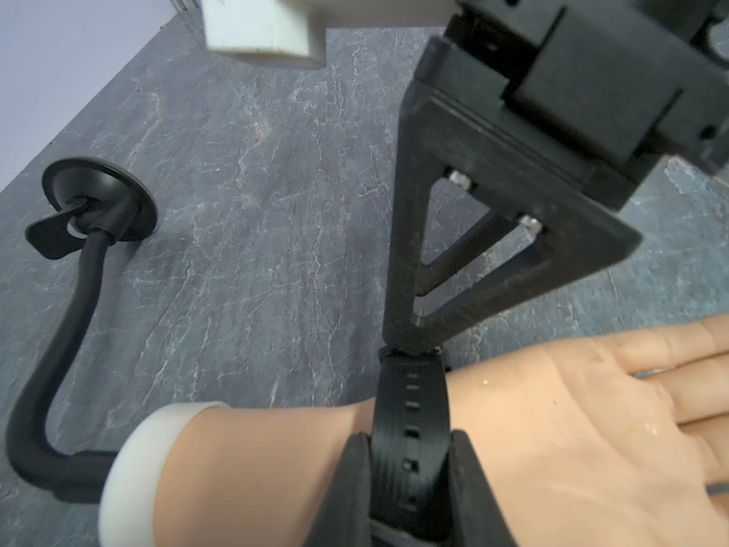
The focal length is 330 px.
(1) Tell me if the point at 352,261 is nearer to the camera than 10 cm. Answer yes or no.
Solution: no
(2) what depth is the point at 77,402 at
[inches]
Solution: 8.8 in
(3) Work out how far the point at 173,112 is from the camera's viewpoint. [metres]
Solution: 0.386 m
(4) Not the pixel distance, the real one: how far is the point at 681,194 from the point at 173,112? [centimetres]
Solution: 46.1 cm
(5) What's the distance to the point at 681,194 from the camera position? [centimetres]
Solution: 16.5 cm
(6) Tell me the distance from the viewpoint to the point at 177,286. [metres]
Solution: 0.247 m
